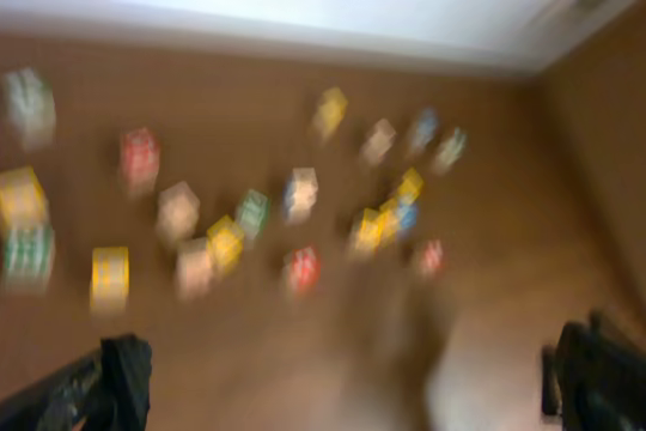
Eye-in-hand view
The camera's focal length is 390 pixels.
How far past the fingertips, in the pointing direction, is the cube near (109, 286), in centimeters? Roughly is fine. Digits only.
24
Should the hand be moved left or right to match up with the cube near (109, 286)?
left
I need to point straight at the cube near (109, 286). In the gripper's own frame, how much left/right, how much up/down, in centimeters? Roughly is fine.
left 23 / down 16
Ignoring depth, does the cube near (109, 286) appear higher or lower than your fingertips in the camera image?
higher
